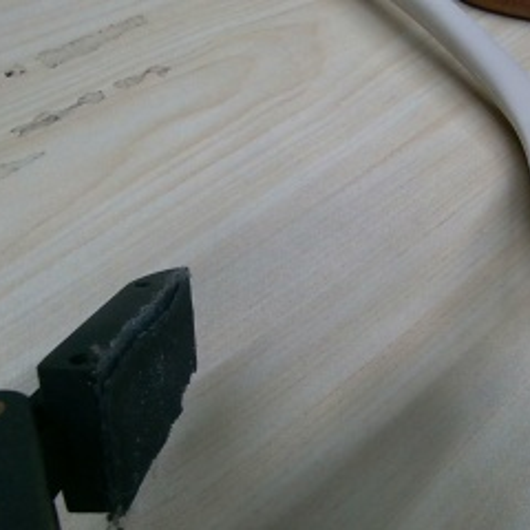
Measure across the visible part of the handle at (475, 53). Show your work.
Physical size ~ 1.4 cm
Endpoints: (464, 65), (492, 37)
Size in pixels = sqrt((492 - 464)**2 + (65 - 37)**2) = 40 px
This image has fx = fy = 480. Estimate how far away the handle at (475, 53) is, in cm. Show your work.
Depth = focal length * physical size / size in pixels = 480 * 1.4 / 40 = 16.8 cm
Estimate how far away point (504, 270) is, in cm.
14.0
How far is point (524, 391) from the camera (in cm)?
12.4
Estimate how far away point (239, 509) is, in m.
0.104
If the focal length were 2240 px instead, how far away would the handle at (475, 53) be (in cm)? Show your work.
Depth = focal length * physical size / size in pixels = 2240 * 1.4 / 40 = 78.4 cm
